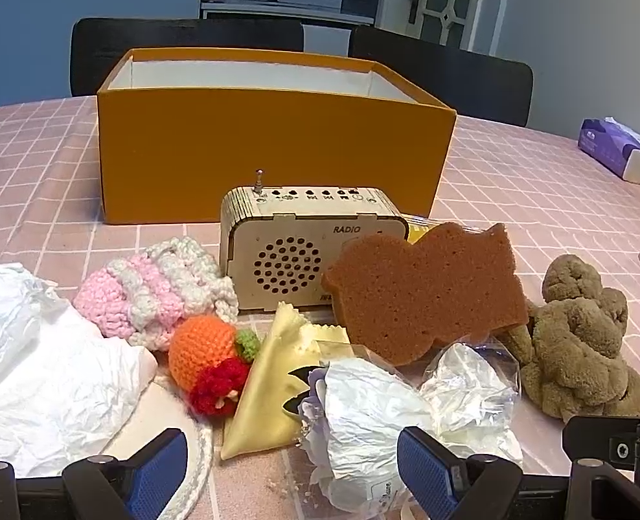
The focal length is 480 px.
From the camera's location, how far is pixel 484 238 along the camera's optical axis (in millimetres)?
275

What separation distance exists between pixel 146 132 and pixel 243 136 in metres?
0.073

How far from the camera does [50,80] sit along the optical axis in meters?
1.716

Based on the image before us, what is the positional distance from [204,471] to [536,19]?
132.1 cm

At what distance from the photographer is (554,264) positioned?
32.7 cm

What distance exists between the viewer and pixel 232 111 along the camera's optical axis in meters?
0.338

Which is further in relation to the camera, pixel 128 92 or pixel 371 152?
pixel 371 152

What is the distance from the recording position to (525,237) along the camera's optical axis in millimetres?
466

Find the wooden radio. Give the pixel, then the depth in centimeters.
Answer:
(309, 248), 28.5 centimeters

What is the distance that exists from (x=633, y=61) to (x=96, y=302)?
1.069m

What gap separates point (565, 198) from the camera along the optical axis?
23.63 inches

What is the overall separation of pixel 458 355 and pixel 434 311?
0.032 meters

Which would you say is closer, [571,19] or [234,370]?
[234,370]

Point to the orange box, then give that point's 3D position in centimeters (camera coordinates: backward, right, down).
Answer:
(273, 144), at (-36.1, -3.5, -8.8)

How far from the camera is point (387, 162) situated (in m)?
0.392

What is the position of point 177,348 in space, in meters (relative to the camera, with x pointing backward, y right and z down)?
(-0.226, -0.070, 0.042)

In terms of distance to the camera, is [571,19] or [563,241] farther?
[571,19]

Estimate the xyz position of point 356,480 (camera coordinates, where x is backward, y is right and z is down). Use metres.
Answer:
(-0.163, 0.014, 0.080)

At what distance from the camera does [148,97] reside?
1.045 ft
